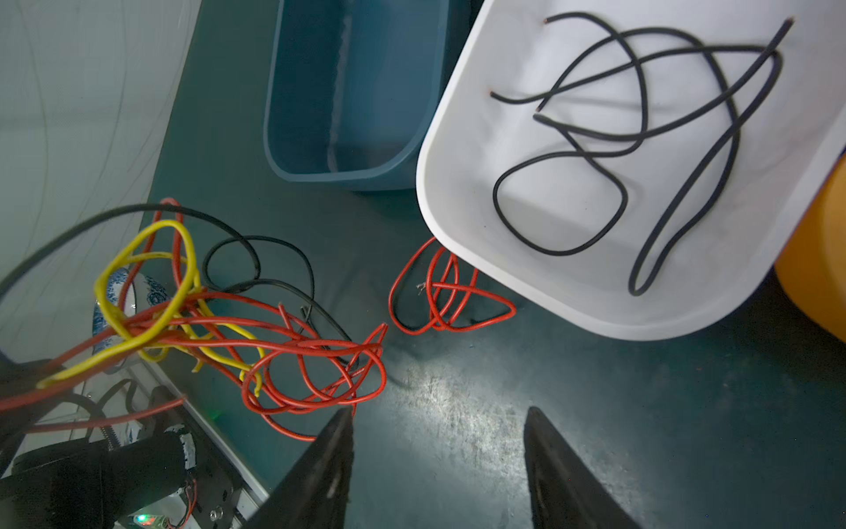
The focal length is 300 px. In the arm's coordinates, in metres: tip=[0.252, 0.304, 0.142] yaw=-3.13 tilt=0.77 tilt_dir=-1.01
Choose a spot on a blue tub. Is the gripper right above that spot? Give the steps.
Blue tub: pixel (365, 57)
Going straight down, the gripper lands at: (518, 361)
Error right in the picture ≈ -0.130 m
Error up in the picture ≈ 0.263 m
Picture right, in the arm's axes = (cos(yaw), sin(yaw)) = (cos(-3.13), sin(-3.13)) = (-1.000, -0.012)
Picture up, in the arm's axes = (-sin(yaw), cos(yaw)) = (0.012, -1.000)
Move = error right × picture right + error up × picture up = -0.130 × (-1.000, -0.012) + 0.263 × (0.012, -1.000) = (0.133, -0.261) m
Target = tip + move = (0.252, 0.304) + (0.133, -0.261) = (0.385, 0.043) m
Length of the move = √(0.133² + (-0.261)²) = 0.293 m
Lined up (within 0.02 m)? 0.293 ≥ 0.02, so no
